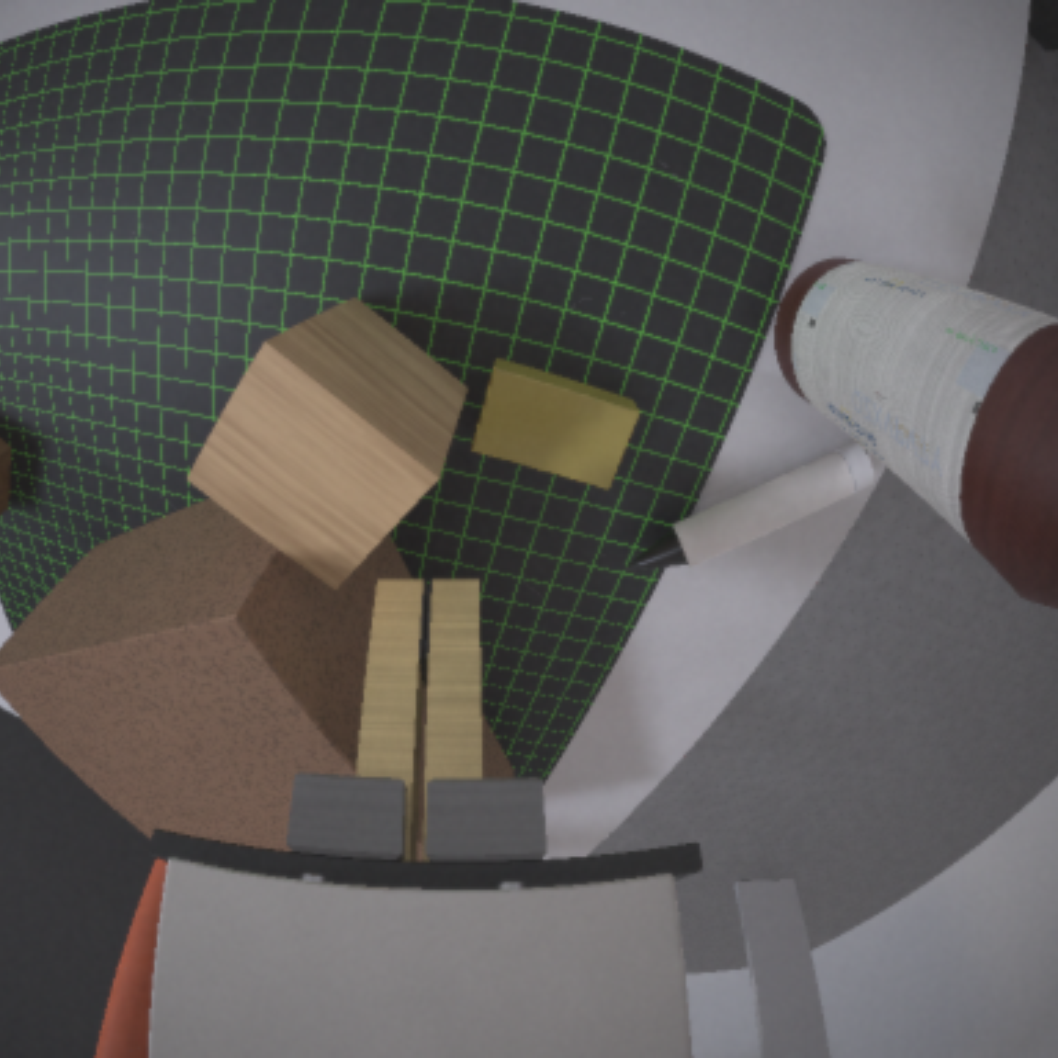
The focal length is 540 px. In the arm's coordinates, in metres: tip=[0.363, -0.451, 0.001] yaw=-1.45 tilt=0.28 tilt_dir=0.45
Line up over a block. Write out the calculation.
Block: at (555, 422)
Where the gripper would land: (460, 467)
Offset right in the image ≈ 0.033 m
Offset up in the image ≈ 0.025 m
Image right, in the arm's axes = (cos(yaw), sin(yaw)) = (cos(-1.45), sin(-1.45)) = (0.121, -0.993)
Image up, in the arm's axes = (-sin(yaw), cos(yaw)) = (0.993, 0.121)
Move = offset right × image right + offset up × image up = 0.033 × (0.121, -0.993) + 0.025 × (0.993, 0.121) = (0.029, -0.030) m
Goal = tip + move = (0.363, -0.451) + (0.029, -0.030) = (0.392, -0.481) m
Distance to move = √(0.029² + (-0.030)²) = 0.042 m
Lined up already (within 0.02 m)? 0.042 ≥ 0.02, so no
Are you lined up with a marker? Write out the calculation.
Marker: at (761, 511)
Where the gripper would land: (460, 467)
Offset right in the image ≈ 0.114 m
Offset up in the image ≈ -0.004 m
Image right, in the arm's axes = (cos(yaw), sin(yaw)) = (cos(-1.45), sin(-1.45)) = (0.121, -0.993)
Image up, in the arm's axes = (-sin(yaw), cos(yaw)) = (0.993, 0.121)
Move = offset right × image right + offset up × image up = 0.114 × (0.121, -0.993) + (-0.004) × (0.993, 0.121) = (0.010, -0.114) m
Goal = tip + move = (0.363, -0.451) + (0.010, -0.114) = (0.373, -0.565) m
Distance to move = √(0.010² + (-0.114)²) = 0.114 m
Lined up (within 0.02 m)? 0.114 ≥ 0.02, so no
